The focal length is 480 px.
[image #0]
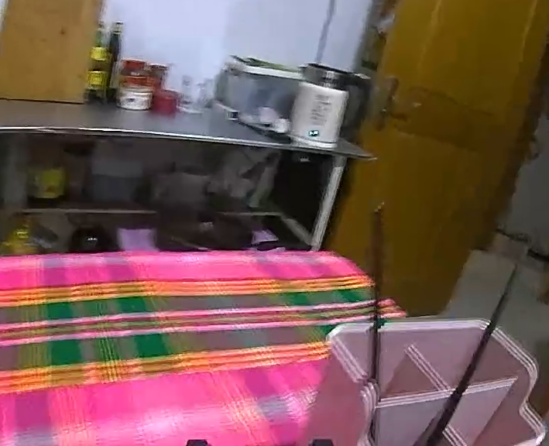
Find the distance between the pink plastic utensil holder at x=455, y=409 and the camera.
Looks like 0.28 m.
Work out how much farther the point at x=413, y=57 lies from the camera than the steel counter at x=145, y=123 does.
About 0.24 m.
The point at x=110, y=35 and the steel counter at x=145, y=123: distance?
My estimate is 0.41 m.
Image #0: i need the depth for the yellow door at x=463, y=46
Looks like 1.55 m.
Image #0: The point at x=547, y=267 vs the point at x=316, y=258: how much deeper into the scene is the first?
2.74 m more distance.
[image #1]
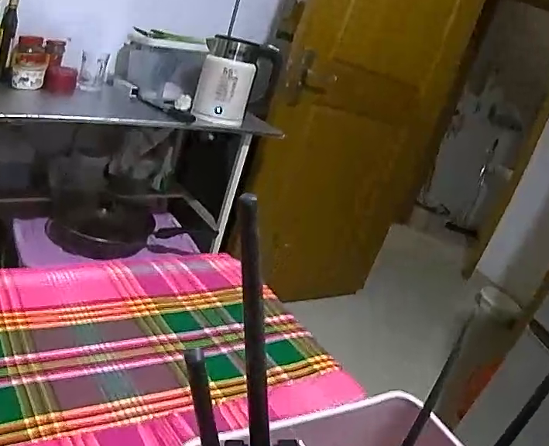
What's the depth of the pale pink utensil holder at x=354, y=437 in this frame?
The depth is 0.24 m.
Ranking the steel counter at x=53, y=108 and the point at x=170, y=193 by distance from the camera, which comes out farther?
It's the point at x=170, y=193.
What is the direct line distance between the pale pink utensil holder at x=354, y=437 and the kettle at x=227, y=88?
Straight line: 1.10 m.
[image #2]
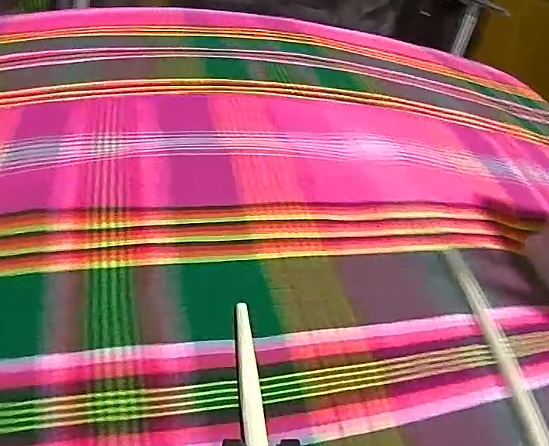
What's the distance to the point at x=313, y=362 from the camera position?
About 0.15 m.
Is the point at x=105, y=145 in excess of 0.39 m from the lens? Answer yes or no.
no
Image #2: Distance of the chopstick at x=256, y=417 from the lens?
The camera is 0.12 m from the chopstick at x=256, y=417.
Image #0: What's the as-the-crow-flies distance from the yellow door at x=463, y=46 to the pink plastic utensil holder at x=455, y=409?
~1.60 m
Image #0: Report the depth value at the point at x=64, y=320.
Looks like 0.43 m.
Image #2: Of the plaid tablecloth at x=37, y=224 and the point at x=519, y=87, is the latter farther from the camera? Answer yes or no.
yes
